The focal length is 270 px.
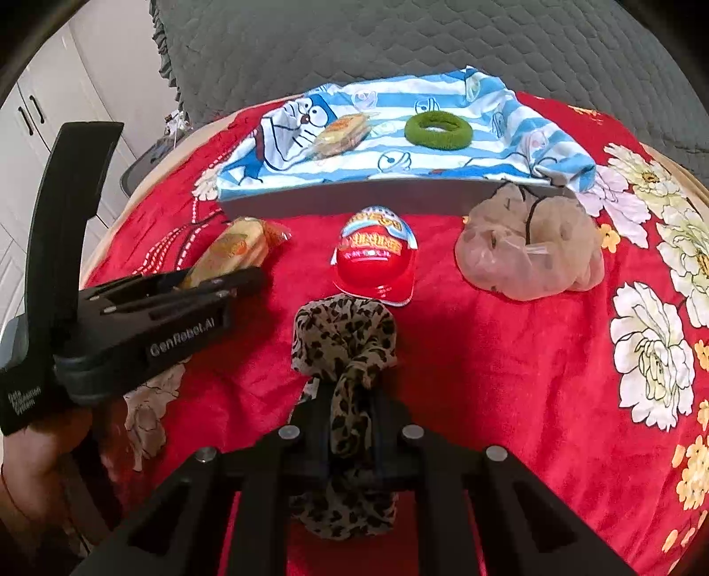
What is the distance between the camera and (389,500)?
84 millimetres

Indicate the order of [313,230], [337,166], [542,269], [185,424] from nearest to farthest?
[542,269], [185,424], [313,230], [337,166]

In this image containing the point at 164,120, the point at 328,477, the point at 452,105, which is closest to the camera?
the point at 328,477

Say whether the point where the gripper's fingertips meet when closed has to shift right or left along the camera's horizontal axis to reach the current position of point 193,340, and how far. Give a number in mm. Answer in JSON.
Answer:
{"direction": "left", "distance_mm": 63}

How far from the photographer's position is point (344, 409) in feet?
0.299

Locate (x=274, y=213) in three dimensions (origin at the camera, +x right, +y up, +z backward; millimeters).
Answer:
(-70, 85, -225)

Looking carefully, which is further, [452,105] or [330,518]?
[452,105]

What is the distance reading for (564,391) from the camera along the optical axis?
0.352ft

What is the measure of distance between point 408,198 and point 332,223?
0.063 m

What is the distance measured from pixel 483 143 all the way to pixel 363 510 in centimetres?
32.7

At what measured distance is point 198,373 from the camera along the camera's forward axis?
0.549 feet

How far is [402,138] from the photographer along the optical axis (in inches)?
10.20

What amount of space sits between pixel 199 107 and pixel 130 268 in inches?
25.02

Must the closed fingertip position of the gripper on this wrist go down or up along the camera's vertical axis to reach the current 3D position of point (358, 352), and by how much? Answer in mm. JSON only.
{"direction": "up", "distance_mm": 18}

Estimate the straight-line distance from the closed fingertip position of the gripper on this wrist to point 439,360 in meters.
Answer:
0.045

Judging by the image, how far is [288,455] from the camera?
0.229ft

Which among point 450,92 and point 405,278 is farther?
point 450,92

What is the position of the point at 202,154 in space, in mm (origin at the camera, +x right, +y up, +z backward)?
(-260, 267, -361)

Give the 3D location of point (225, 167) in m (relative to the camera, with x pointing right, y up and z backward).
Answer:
(-0.131, 0.145, -0.230)

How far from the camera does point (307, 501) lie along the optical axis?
0.085 meters

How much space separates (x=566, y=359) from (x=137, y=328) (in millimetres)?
200

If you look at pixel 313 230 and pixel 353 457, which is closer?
pixel 353 457

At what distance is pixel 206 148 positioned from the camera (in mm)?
378

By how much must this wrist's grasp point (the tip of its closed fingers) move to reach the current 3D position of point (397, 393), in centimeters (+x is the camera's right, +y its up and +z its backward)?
(2.1, -0.6, -0.3)

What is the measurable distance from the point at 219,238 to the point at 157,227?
0.185m

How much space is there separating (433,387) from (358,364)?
0.050 m

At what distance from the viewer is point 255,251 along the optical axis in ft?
0.584
